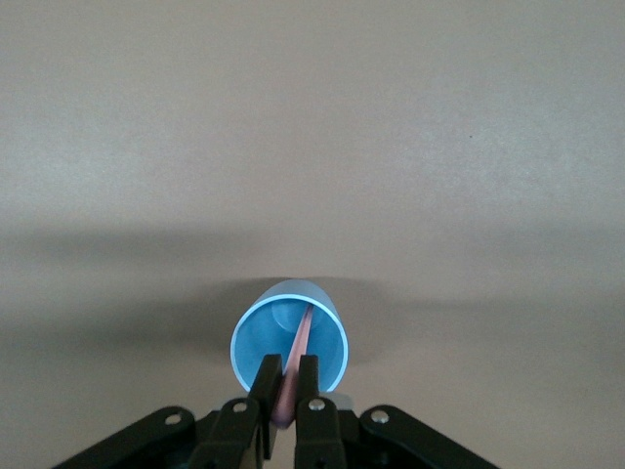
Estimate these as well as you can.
Please tell me the depth of the spot at pixel (21, 283) as seen from the camera. Report lengths in centimetres. Answer in a sentence.
Answer: The depth is 35.4 centimetres.
What's the range from the camera to the spot at pixel (386, 332) in centimetres? Tell me briefly.
Answer: 35.2 centimetres from the camera.
What's the camera's distance to the spot at pixel (165, 193) in centimetres? Answer in a sentence.
Answer: I'd say 34.1 centimetres.
